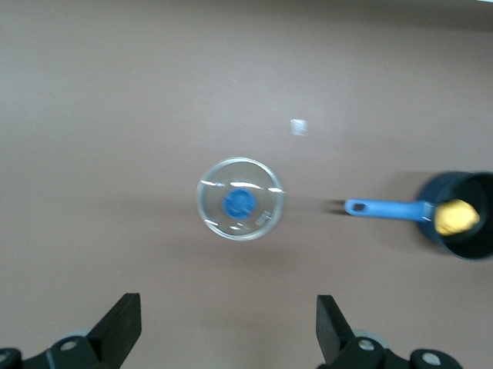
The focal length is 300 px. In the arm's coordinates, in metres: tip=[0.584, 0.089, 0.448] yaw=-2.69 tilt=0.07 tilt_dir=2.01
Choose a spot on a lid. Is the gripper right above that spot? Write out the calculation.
Lid: pixel (242, 200)
Where the gripper would land: (244, 184)
Gap right in the image: about -0.004 m
Gap up in the image: about -0.022 m
Image right, in the arm's axes = (cos(yaw), sin(yaw)) = (cos(-2.69), sin(-2.69)) = (-0.900, -0.436)
Image up, in the arm's axes = (-sin(yaw), cos(yaw)) = (0.436, -0.900)
Move = gap right * image right + gap up * image up = -0.004 * (-0.900, -0.436) + (-0.022) * (0.436, -0.900) = (-0.006, 0.022) m
Target = tip + move = (0.584, 0.089) + (-0.006, 0.022) = (0.578, 0.111) m
Distance to move = sqrt((-0.006)^2 + 0.022^2) = 0.023 m
Lined up (within 0.02 m)? 0.023 >= 0.02, so no
